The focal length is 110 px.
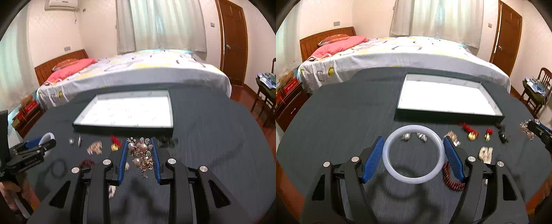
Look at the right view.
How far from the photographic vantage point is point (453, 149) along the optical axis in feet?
0.286

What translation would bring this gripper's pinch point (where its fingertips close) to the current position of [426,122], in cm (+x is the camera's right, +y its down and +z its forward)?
(3.0, -0.8, 12.8)

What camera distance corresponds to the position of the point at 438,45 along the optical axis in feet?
2.993

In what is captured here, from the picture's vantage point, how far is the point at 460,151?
0.274ft

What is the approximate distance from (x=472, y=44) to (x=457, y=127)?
6.644 ft

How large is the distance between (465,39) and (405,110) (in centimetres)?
199.1

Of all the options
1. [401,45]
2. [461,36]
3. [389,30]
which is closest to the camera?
[401,45]

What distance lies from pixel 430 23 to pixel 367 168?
2.002 meters

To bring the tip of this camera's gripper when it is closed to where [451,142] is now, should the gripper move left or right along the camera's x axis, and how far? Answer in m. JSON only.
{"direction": "right", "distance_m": 0.037}

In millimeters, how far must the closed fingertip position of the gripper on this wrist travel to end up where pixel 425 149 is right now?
89

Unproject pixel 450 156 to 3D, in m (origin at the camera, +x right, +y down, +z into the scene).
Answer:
(0.034, 0.042, 0.089)

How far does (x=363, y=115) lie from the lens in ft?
0.866

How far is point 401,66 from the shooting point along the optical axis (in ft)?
1.910

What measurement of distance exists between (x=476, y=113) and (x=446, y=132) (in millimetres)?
93

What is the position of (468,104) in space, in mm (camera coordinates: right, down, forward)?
(181, -23, 320)

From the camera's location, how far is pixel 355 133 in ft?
0.721

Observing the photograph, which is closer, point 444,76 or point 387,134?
point 387,134

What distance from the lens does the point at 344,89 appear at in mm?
358

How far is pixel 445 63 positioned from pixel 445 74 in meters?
0.093

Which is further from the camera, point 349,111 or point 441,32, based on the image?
point 441,32

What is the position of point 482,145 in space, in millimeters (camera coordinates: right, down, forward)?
(166, 83, 209)

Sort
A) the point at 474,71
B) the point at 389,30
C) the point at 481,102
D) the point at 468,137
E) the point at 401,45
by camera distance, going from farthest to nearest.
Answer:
the point at 389,30 > the point at 401,45 > the point at 474,71 > the point at 481,102 > the point at 468,137

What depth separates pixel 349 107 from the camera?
0.283 metres

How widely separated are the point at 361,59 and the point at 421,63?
394mm

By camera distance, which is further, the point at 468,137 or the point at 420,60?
the point at 420,60

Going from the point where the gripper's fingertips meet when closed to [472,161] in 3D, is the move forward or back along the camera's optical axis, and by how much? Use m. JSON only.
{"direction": "back", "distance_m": 0.064}

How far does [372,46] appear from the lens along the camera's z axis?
81.4 cm
